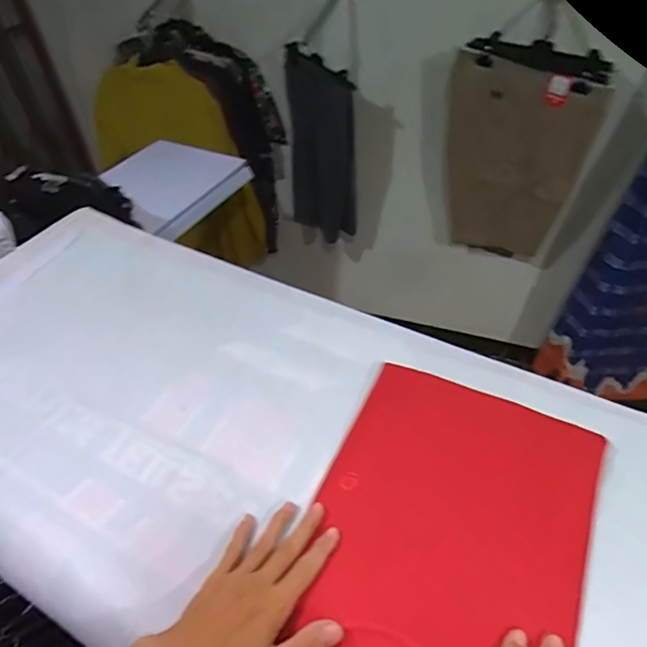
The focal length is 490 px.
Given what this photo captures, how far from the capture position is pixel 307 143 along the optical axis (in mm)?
1448

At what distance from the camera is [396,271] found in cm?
183.3

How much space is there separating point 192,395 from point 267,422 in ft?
0.347

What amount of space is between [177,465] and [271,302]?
0.243 metres

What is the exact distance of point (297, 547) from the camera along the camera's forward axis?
464 mm

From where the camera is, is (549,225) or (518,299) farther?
(518,299)

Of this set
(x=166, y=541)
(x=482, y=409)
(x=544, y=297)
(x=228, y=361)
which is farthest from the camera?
(x=544, y=297)

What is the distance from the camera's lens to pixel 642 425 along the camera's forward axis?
20.34 inches

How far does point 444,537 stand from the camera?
1.581ft

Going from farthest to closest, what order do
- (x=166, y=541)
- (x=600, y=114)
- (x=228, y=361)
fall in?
(x=600, y=114) → (x=228, y=361) → (x=166, y=541)

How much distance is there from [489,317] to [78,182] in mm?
1386

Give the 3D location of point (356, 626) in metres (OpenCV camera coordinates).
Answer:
(0.028, 0.261, 0.422)

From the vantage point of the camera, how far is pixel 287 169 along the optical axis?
161.9cm

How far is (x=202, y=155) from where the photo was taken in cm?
111.3

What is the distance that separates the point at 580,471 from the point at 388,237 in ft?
4.414

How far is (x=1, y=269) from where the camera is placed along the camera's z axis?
73.9cm

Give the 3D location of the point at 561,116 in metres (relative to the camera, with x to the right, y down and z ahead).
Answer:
(0.577, -0.501, 1.183)

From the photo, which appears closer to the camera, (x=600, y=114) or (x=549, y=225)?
(x=600, y=114)

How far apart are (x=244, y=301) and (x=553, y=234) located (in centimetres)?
118.4

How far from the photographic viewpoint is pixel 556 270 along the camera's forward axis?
1.602 meters

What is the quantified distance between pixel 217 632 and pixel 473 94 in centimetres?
128.5

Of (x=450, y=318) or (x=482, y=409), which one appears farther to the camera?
(x=450, y=318)

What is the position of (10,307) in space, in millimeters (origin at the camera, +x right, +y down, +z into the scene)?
(-443, -23, 694)
